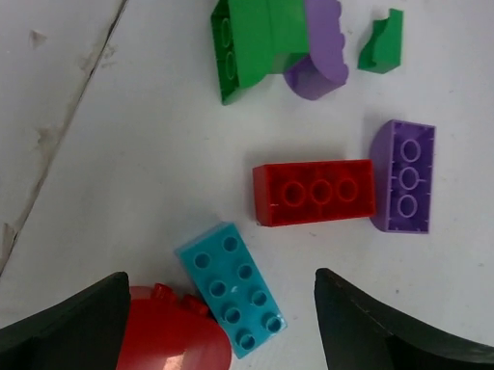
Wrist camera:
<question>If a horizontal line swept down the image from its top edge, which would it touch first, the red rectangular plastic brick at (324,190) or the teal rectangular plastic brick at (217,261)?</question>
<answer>the red rectangular plastic brick</answer>
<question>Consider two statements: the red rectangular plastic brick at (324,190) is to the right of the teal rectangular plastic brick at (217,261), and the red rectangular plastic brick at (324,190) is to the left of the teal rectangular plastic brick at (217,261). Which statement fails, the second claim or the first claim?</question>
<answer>the second claim</answer>
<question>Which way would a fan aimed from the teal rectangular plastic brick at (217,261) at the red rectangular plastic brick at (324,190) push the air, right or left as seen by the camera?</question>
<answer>right</answer>
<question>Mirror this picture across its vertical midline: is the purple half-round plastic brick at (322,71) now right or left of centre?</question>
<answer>left</answer>
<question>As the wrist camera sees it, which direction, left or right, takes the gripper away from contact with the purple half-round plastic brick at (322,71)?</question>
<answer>left</answer>
